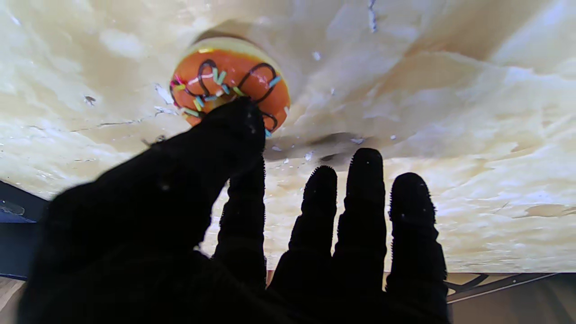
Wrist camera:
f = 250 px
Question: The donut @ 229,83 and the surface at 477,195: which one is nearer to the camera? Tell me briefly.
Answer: Going with the donut @ 229,83.

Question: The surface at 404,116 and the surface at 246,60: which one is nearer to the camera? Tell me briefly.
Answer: Going with the surface at 246,60.

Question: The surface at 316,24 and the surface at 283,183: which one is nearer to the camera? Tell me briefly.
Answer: Going with the surface at 316,24.

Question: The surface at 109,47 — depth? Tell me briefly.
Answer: Looks like 103 mm.

